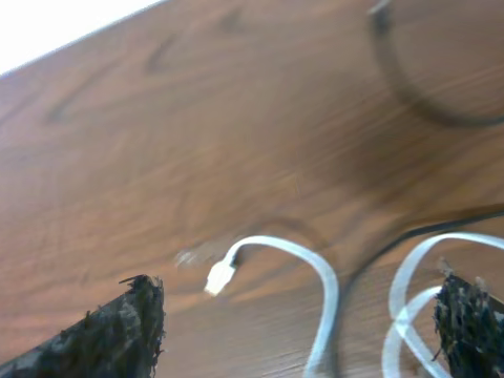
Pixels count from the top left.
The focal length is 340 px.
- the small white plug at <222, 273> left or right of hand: left
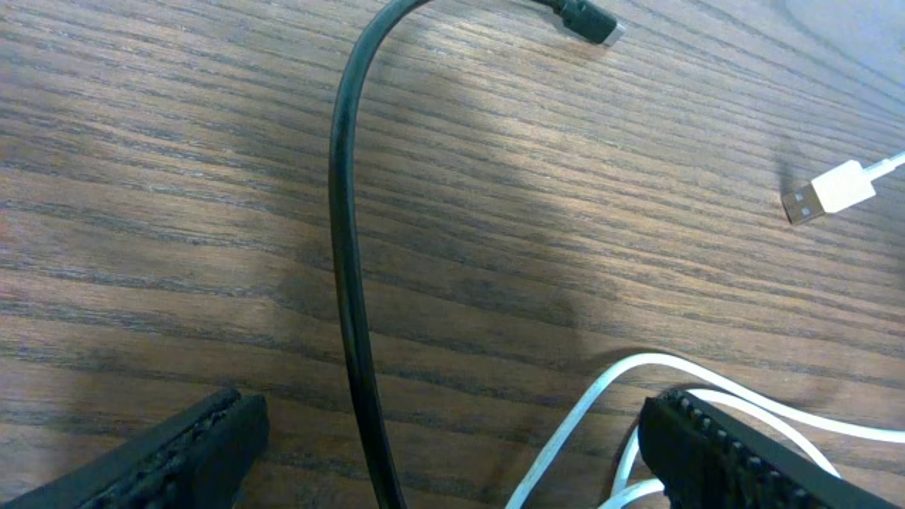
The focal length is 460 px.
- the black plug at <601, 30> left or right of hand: right
